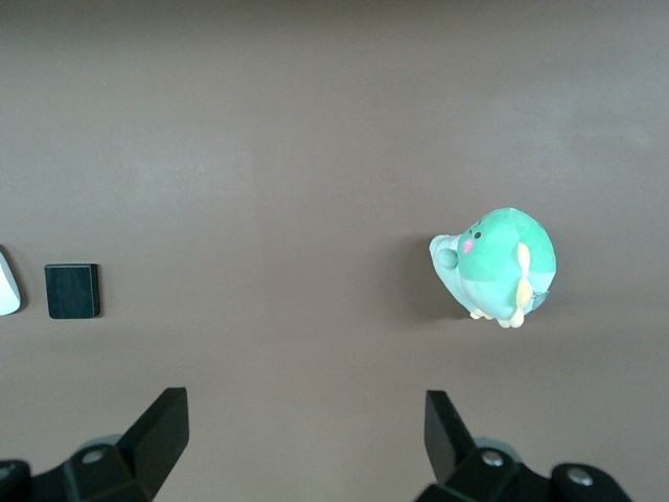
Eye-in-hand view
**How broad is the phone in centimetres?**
Best guess: 7.9 centimeters.

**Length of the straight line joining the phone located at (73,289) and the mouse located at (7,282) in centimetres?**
I'd say 10.2 centimeters.

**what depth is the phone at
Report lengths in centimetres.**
That's 61.3 centimeters.

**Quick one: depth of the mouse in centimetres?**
Maybe 61.4 centimeters.

